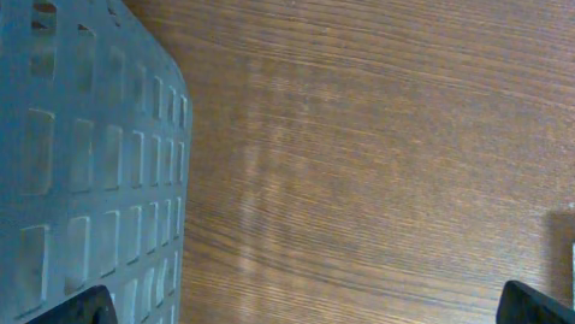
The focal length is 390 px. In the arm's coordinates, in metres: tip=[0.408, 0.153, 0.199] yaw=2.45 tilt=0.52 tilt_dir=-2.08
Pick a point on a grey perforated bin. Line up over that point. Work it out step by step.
Grey perforated bin: at (58, 101)
Going straight down, the gripper lands at: (337, 225)
Gap right in the picture ≈ -0.090 m
Gap up in the picture ≈ 0.059 m
Picture right, in the arm's axes = (cos(yaw), sin(yaw)) = (cos(2.45), sin(2.45)) = (-0.770, 0.638)
Picture up, in the arm's axes = (-sin(yaw), cos(yaw)) = (-0.638, -0.770)
Move = gap right × picture right + gap up × picture up = -0.090 × (-0.770, 0.638) + 0.059 × (-0.638, -0.770) = (0.032, -0.103) m
Target = tip + move = (0.408, 0.153) + (0.032, -0.103) = (0.440, 0.050) m
Distance to move = √(0.032² + (-0.103)²) = 0.108 m
Already lined up (within 0.02 m)? 0.108 ≥ 0.02, so no
